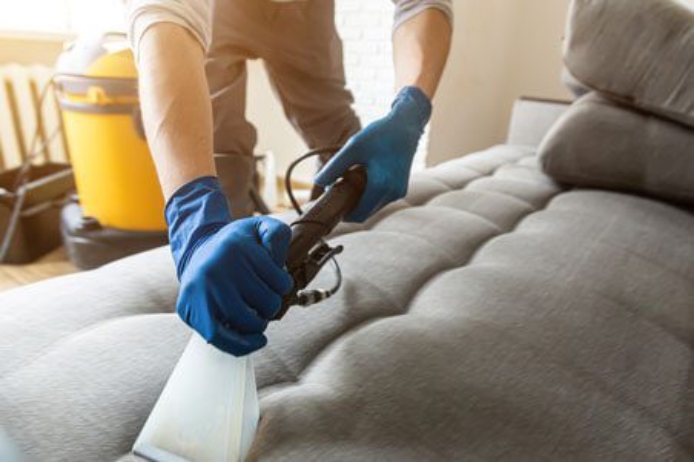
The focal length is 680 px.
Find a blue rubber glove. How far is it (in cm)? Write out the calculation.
Position in the image: (226, 267)
Edges: (197, 178), (254, 350)
Size in pixels = sqrt((254 - 197)^2 + (350 - 178)^2) = 181 px
Real size ≈ 18.0 cm
Depth = focal length * real size / size in pixels = 680 * 18.0 / 181 = 67.6 cm
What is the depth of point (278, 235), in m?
0.687
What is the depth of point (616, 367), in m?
0.784
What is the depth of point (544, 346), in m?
0.804
